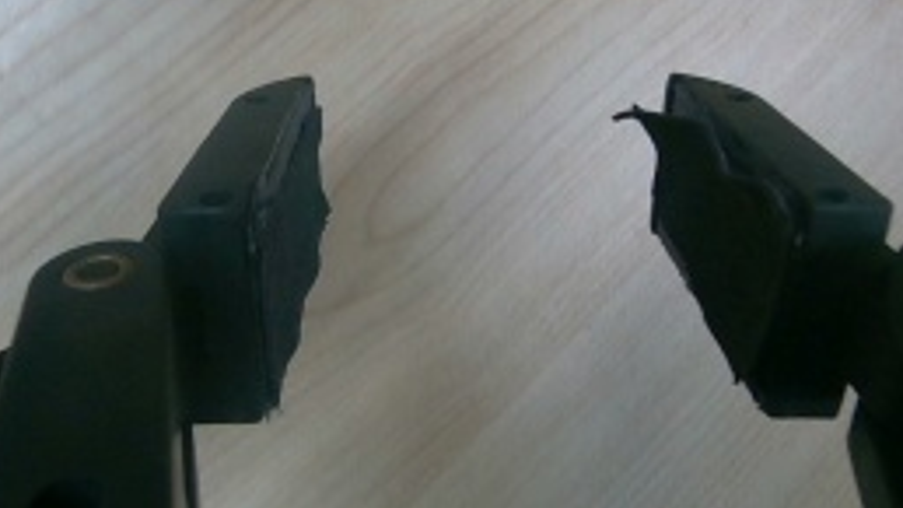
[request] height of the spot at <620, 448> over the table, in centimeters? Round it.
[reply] It's 0 cm up.
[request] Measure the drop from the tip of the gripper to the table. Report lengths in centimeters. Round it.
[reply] The drop is 6 cm.
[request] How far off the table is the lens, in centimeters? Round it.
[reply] The camera is at 16 cm.
